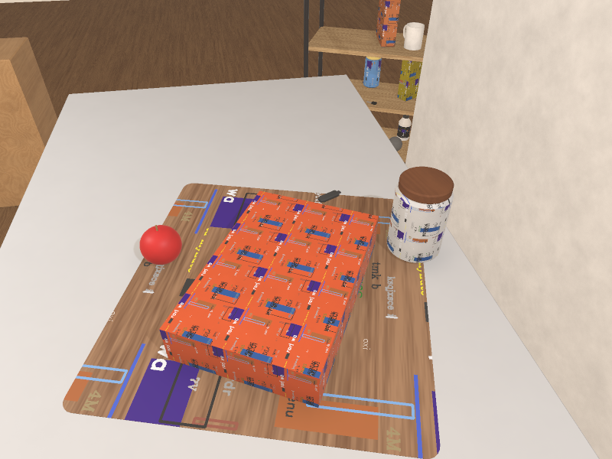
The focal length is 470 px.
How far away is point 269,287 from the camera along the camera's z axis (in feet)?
1.952

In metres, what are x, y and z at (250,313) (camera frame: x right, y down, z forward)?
(-0.067, 0.101, 0.563)

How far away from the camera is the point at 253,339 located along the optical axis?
0.534 metres

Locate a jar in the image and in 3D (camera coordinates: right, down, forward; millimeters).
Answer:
[420,213], at (159, -22, 650)

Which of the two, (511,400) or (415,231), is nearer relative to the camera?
(511,400)

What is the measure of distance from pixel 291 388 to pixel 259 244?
209 mm

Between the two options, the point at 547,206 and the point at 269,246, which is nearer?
the point at 269,246

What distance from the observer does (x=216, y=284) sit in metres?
0.598

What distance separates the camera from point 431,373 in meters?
0.571

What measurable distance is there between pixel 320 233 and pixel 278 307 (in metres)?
0.149

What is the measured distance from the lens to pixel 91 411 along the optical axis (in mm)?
531

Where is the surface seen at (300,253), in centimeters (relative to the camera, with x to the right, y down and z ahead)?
(-0.8, 3.3, 64.3)

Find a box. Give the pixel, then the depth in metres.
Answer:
(275, 297), 0.582 metres

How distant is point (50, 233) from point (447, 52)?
0.972 meters

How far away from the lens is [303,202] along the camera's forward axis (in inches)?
28.82

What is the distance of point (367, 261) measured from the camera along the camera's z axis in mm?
695

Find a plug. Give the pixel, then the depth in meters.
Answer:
(329, 196), 0.836 meters

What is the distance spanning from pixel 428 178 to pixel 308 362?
0.317 metres

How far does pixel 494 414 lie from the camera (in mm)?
532

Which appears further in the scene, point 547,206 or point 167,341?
point 547,206
